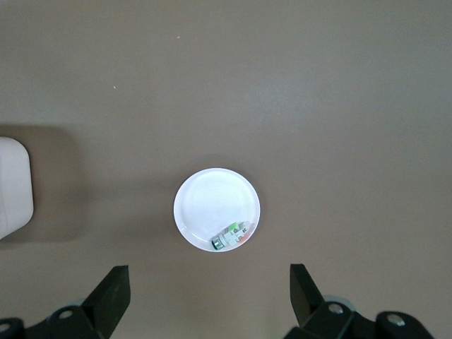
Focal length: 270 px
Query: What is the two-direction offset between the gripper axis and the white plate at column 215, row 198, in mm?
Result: left by 11 millimetres, down by 50 millimetres
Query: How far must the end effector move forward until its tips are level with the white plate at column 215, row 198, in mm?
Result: about 427 millimetres
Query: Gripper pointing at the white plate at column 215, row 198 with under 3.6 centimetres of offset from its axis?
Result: nope
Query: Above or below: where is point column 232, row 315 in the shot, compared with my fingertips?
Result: below
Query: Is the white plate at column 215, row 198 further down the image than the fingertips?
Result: nope
